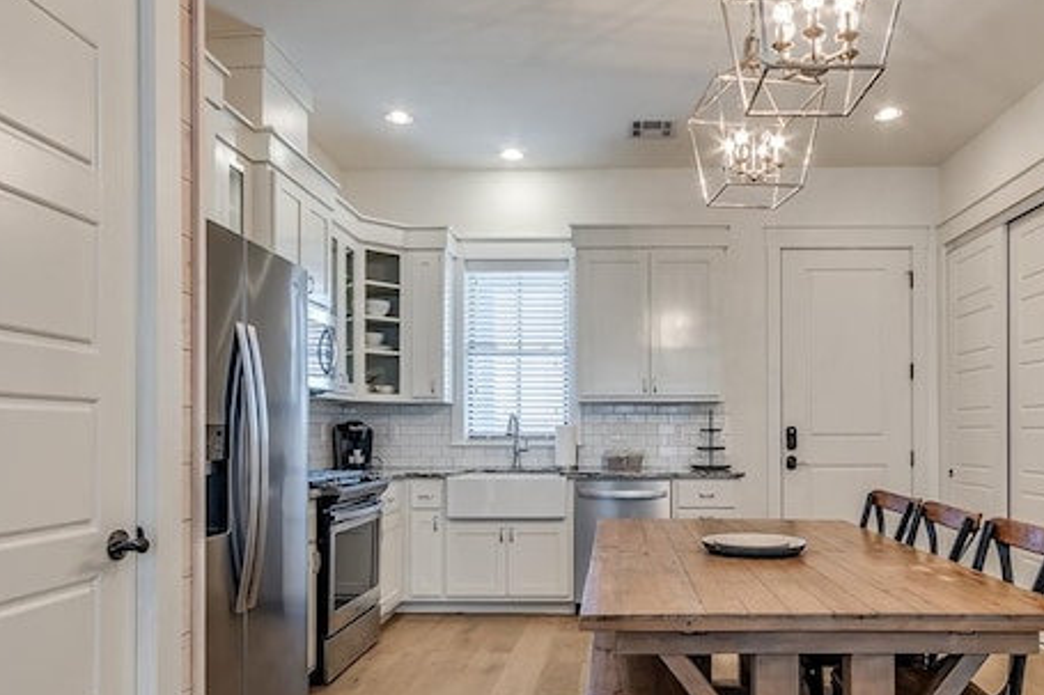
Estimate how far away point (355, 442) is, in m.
5.293
